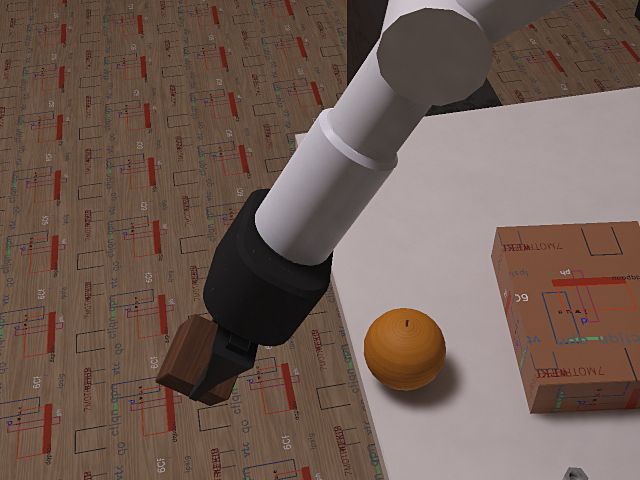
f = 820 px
1. Give me the depth of the box seen at (573, 312).
84 centimetres
2. Of point (489, 241) and point (573, 23), which one is farther from the camera?
Point (573, 23)
3. Is point (382, 190) at a shallower depth than point (41, 187)? (Y/N)
Y
4. Which is nearer in depth, point (265, 451) or point (532, 189)?
Point (532, 189)
5. How far does the camera sit from point (116, 46)?
271 centimetres
6. Could you tell me how far apart the box seen at (573, 312) and point (116, 46) really are?
221 centimetres
